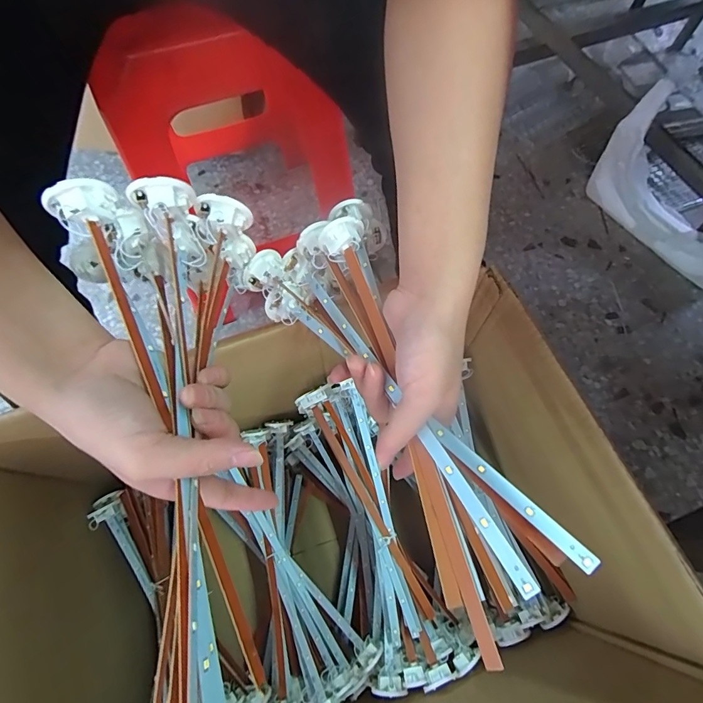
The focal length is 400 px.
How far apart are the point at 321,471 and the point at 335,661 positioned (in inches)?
8.61

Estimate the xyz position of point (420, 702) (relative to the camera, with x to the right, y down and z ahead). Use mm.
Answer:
(74, 373, 424)

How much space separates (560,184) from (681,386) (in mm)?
537

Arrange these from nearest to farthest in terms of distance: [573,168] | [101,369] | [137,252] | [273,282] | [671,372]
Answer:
[101,369] → [137,252] → [273,282] → [671,372] → [573,168]

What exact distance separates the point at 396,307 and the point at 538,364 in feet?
0.590

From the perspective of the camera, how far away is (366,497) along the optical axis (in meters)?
0.486

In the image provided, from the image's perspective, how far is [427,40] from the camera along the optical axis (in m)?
0.248

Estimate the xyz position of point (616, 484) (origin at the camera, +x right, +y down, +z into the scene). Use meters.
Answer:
(0.212, 0.107, 0.319)

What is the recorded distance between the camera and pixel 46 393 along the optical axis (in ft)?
0.666

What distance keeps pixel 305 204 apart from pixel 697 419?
2.888 feet

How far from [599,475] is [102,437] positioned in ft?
1.193

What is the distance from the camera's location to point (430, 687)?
419mm

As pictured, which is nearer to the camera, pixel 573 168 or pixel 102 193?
pixel 102 193

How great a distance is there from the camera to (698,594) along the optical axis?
10.81 inches

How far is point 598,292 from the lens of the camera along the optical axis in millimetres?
834

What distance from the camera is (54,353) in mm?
216

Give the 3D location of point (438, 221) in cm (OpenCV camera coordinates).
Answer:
(5.5, -8.1, 25.1)

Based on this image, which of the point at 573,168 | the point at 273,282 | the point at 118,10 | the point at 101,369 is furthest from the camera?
the point at 573,168

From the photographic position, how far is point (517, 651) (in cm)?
43.6

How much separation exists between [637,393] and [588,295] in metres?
0.220

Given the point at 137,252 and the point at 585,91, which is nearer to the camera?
the point at 137,252

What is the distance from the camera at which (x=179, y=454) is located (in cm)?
20.3

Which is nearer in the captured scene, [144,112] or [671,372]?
[144,112]
